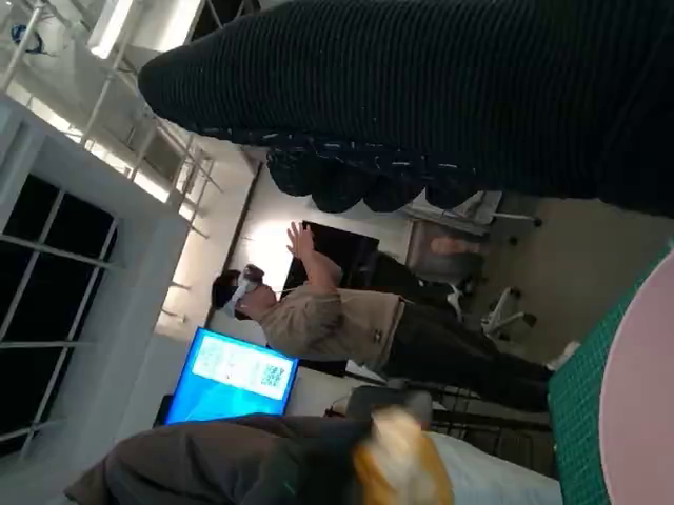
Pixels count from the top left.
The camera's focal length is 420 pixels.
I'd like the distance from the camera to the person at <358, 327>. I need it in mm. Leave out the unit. 1366
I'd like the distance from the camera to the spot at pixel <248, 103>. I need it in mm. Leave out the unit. 101
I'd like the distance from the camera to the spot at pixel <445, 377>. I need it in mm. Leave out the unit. 1388
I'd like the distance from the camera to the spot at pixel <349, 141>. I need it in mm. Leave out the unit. 99
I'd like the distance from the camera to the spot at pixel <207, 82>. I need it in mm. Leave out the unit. 102
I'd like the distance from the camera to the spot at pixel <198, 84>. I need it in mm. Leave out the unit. 102
